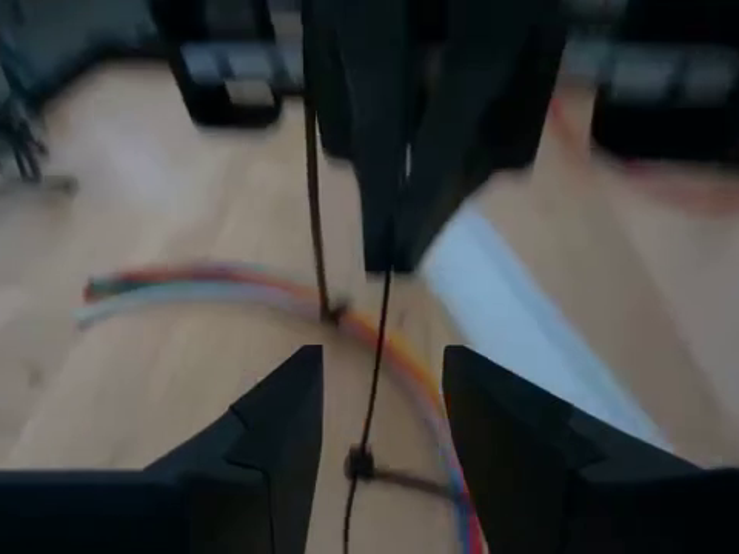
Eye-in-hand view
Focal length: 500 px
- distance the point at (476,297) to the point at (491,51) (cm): 16.3
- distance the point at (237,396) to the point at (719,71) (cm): 20.6
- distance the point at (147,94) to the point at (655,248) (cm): 44.6
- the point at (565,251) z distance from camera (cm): 30.9
